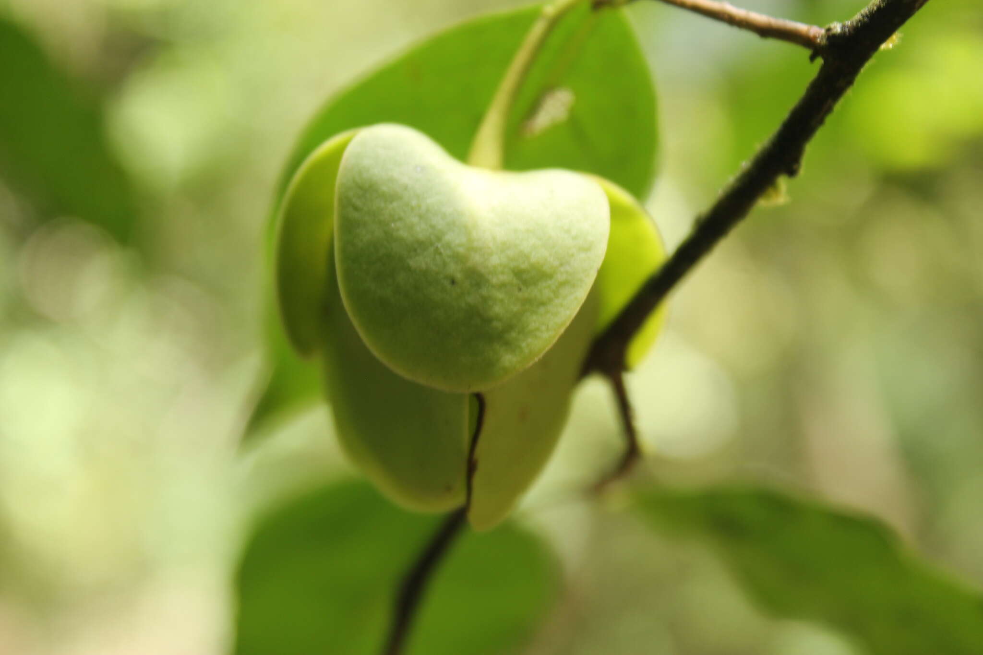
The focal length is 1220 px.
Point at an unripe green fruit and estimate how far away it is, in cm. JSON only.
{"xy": [450, 307], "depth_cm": 7.9}
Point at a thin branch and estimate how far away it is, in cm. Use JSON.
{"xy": [628, 435], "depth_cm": 10.9}
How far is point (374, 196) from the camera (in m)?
0.081
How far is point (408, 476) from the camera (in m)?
0.091
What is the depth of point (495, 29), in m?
0.102
